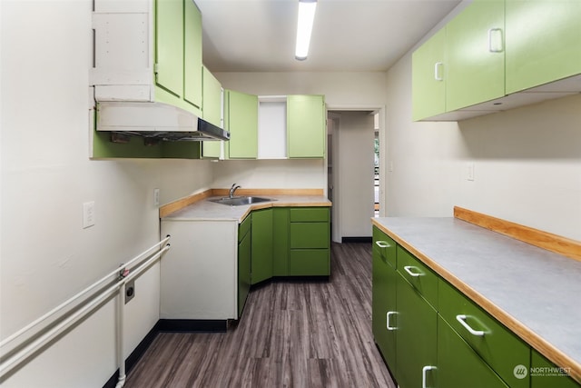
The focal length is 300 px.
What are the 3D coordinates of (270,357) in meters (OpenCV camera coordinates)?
(-0.13, 1.09, 2.00)

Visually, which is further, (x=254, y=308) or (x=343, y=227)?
(x=343, y=227)

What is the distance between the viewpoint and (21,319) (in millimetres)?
1087

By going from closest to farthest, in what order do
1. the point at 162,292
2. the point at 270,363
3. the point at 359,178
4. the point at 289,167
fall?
the point at 270,363 < the point at 162,292 < the point at 289,167 < the point at 359,178

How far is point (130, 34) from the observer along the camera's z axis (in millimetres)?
1470

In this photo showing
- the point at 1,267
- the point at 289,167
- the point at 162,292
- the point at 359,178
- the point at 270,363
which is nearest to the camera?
the point at 1,267

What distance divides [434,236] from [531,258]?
1.36 feet

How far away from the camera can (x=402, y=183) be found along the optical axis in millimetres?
3326

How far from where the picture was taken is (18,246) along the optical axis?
1068 millimetres

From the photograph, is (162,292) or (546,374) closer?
(546,374)

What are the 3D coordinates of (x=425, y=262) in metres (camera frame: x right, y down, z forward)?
(0.56, 0.28, 1.25)

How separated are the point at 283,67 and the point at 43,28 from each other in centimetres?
281

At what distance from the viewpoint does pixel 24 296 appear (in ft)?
3.59

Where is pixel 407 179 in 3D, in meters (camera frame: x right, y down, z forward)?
(1.25, -0.16, 3.20)

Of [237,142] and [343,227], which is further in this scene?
[343,227]

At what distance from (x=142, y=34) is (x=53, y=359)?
1511mm

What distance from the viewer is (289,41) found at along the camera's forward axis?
2.91 metres

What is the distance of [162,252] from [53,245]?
105 centimetres

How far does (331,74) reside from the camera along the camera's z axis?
3859mm

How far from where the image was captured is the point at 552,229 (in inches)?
54.3

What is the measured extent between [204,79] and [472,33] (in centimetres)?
190

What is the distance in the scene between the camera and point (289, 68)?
3.71m

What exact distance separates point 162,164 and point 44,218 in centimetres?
119
